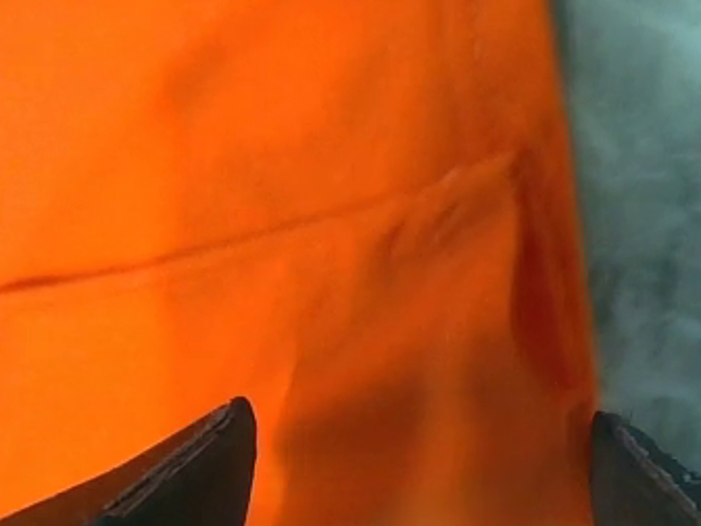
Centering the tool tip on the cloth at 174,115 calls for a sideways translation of 52 millimeters left.
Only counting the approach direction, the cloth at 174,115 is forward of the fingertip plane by 59 millimeters.
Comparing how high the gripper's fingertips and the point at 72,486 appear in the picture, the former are higher.
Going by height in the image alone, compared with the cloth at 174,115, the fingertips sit lower.
